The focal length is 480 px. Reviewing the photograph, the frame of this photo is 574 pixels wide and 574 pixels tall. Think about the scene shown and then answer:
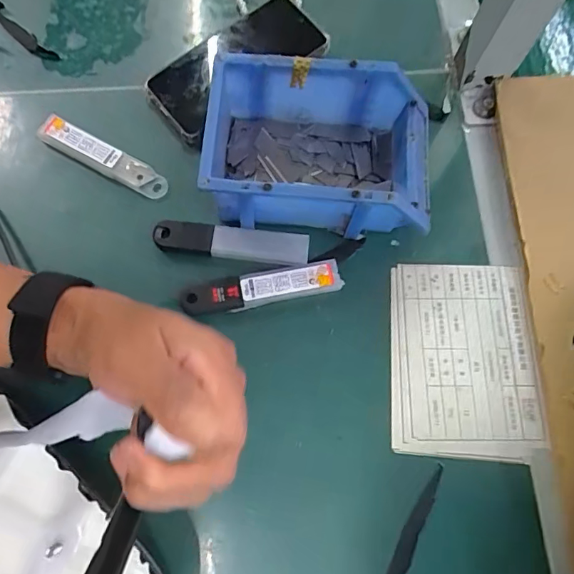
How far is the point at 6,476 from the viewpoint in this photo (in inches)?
11.47

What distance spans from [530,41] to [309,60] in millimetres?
189

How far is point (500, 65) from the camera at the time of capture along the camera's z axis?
1.379ft

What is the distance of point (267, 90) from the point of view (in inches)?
15.56

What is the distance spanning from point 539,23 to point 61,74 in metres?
0.42

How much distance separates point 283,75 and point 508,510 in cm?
37.0

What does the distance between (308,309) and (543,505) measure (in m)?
0.22

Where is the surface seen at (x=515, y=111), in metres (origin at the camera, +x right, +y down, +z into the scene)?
(0.202, -0.156, 0.435)

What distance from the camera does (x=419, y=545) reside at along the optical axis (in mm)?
345

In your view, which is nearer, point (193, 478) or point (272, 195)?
point (193, 478)

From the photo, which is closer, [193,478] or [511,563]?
[193,478]

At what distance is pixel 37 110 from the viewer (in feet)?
1.48

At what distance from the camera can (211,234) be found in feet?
1.28

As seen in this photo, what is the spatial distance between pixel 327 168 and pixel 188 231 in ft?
0.43

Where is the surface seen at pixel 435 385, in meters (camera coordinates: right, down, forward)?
(0.115, 0.077, 0.379)

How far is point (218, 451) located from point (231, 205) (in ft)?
0.75

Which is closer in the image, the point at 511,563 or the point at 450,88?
the point at 511,563

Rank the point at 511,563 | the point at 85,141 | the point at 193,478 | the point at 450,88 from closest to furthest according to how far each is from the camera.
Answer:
the point at 193,478
the point at 511,563
the point at 85,141
the point at 450,88

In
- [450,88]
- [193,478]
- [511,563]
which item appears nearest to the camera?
[193,478]

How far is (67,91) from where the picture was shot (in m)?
0.44

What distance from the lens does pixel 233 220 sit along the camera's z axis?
39.9 cm

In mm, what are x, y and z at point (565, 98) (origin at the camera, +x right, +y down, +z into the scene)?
(242, -165, 429)

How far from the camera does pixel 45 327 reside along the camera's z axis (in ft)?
0.80
